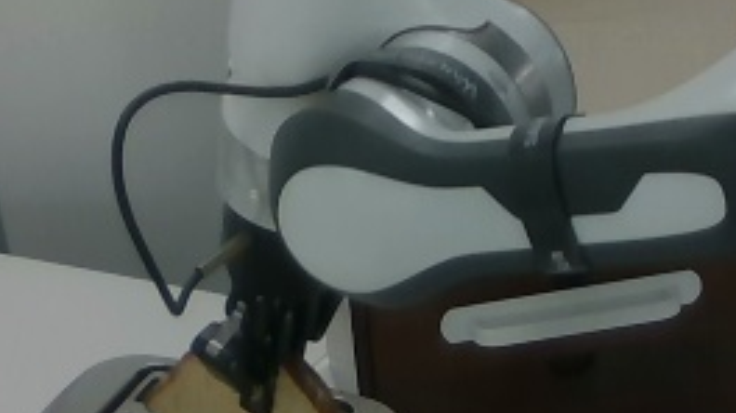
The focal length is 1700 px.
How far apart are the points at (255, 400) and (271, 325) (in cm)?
7.1
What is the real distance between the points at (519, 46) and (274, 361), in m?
0.280
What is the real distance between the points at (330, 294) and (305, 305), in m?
0.037
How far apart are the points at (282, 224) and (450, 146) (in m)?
0.091
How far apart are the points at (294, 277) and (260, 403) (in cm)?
13.4
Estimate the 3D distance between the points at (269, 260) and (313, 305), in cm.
7.4
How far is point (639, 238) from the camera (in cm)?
70.9
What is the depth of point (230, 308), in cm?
97.6
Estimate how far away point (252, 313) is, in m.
0.968
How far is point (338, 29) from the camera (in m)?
0.813
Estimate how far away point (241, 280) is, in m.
0.959
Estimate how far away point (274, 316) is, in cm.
99.0
